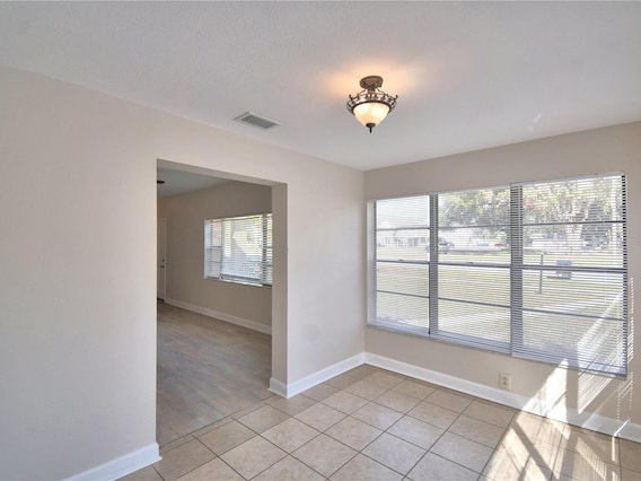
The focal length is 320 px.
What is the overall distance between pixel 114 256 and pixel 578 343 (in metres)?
3.81

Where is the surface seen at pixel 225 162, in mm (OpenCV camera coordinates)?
(-836, -688, 2785)

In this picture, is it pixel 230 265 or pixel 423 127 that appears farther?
pixel 230 265

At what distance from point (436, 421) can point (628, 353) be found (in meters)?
1.63

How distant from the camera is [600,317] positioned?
274cm

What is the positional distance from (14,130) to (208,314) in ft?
17.8

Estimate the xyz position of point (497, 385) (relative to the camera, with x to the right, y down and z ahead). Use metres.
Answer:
(1.76, 1.45, 3.22)

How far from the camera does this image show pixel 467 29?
4.96 ft

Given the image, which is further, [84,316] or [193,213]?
[193,213]

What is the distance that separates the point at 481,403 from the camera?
3.18m

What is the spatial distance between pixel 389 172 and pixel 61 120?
129 inches

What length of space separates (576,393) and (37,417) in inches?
158

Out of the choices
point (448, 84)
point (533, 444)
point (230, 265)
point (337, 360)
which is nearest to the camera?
point (448, 84)

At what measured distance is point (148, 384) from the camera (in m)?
2.31

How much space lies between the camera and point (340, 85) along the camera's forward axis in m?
2.01

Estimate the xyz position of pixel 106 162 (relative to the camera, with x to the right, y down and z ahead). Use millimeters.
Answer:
(-1438, -528, 2125)

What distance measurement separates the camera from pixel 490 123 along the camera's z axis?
265 centimetres

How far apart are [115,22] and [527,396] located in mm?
4122

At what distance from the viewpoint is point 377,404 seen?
315 cm

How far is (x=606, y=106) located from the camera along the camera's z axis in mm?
2333

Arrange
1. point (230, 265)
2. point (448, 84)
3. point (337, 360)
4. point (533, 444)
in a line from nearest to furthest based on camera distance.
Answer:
point (448, 84)
point (533, 444)
point (337, 360)
point (230, 265)

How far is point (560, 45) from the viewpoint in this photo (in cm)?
163

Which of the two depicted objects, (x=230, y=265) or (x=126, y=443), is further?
(x=230, y=265)
